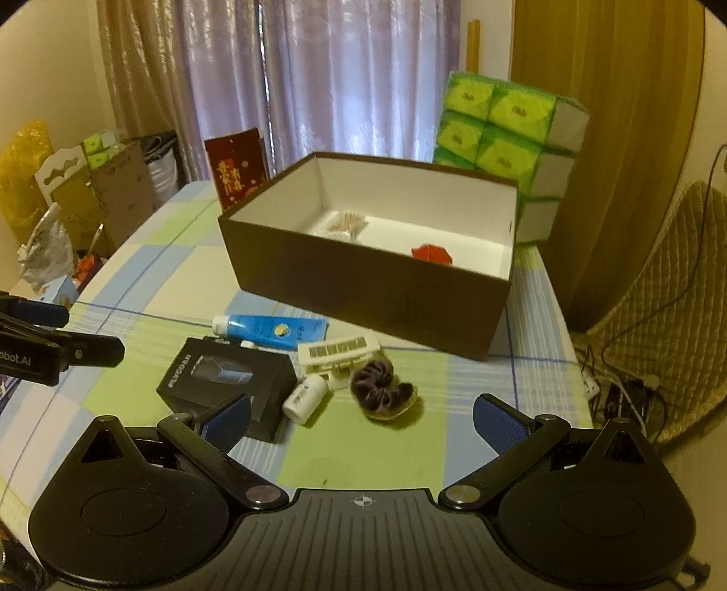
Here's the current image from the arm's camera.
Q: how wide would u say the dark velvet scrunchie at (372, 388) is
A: 0.055 m.
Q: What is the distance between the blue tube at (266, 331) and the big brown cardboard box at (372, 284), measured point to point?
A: 0.142 m.
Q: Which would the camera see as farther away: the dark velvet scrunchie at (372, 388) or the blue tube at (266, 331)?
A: The blue tube.
